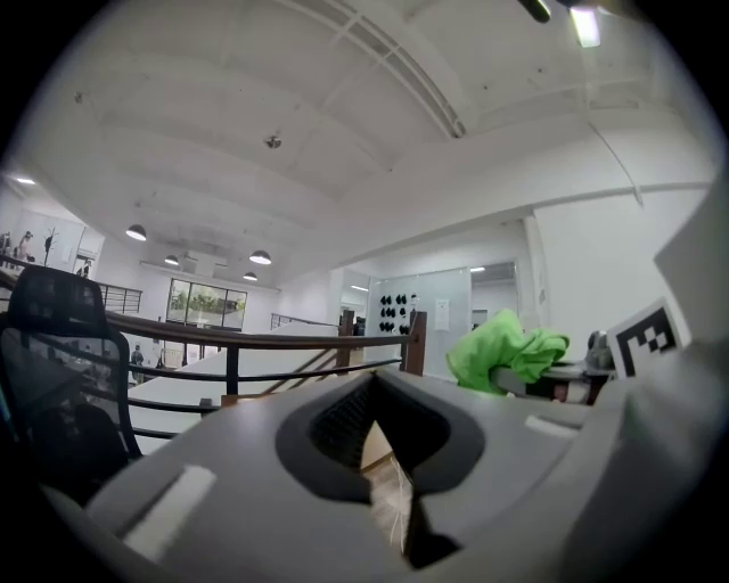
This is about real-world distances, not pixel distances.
Measured point to point, the spot at pixel column 265, row 171 and the spot at pixel column 243, row 377 are three hundred twenty-nine centimetres apart.
Between the spot at pixel column 399, row 321 and the spot at pixel column 489, row 229, the distance is two hundred ninety-seven centimetres.
Seen from the camera, the spot at pixel column 399, row 321 lies at a depth of four hundred thirty-one centimetres.
